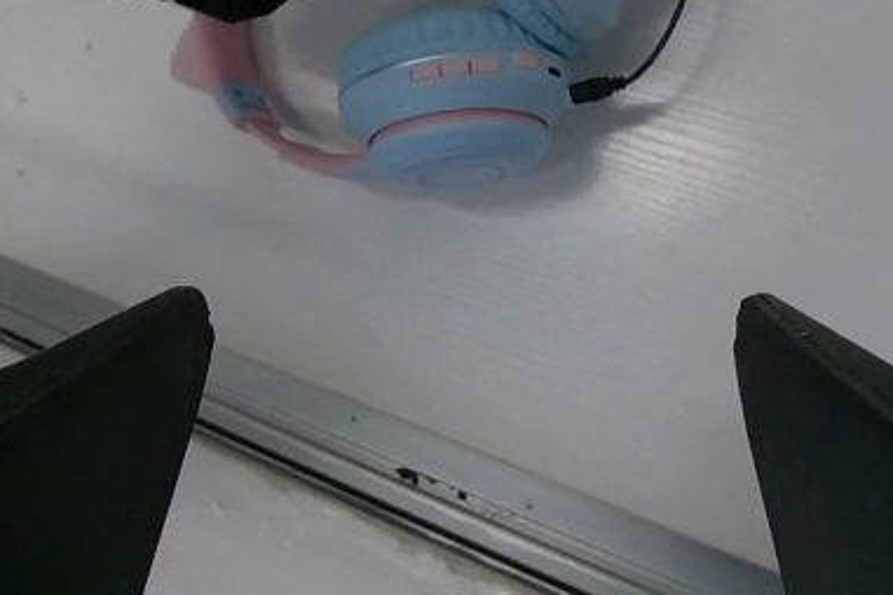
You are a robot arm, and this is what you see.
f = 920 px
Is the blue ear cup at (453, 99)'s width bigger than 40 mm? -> yes
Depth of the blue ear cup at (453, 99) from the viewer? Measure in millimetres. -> 321 mm
